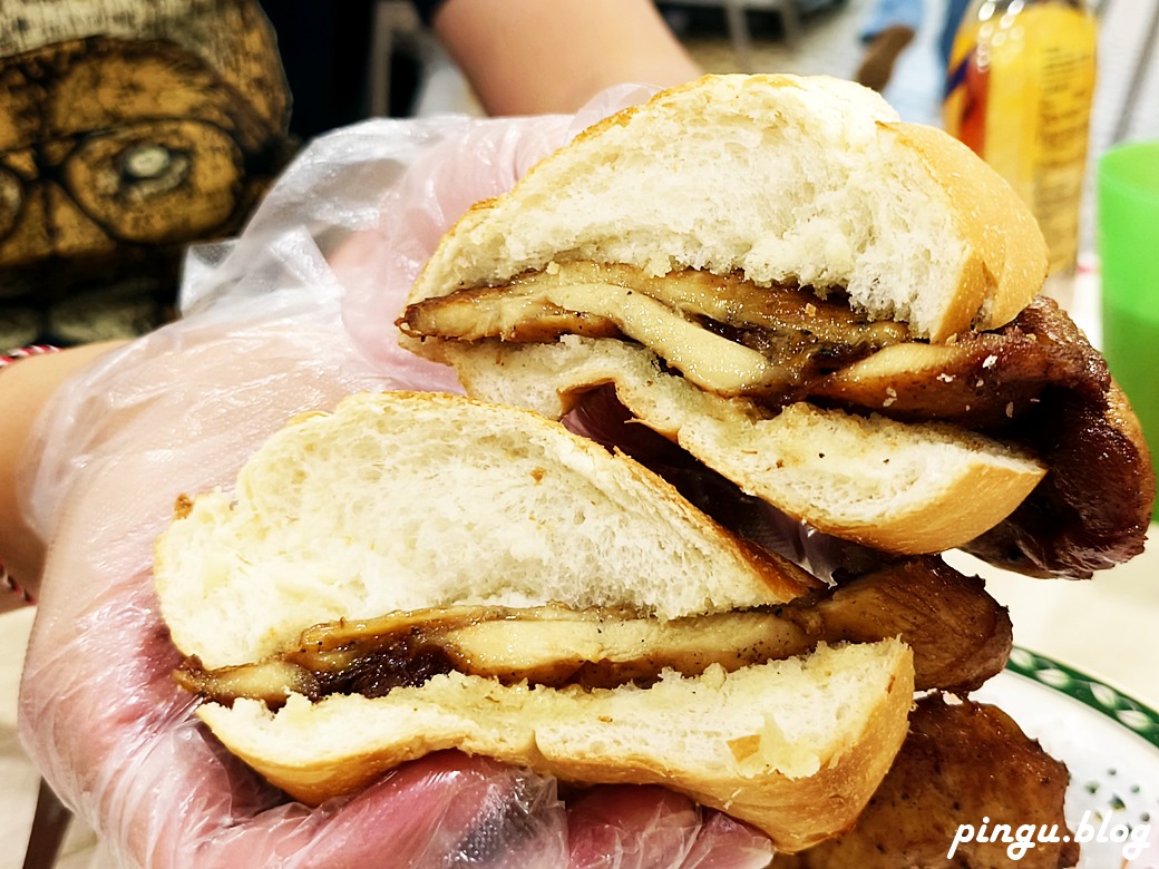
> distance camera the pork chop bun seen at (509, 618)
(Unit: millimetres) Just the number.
201
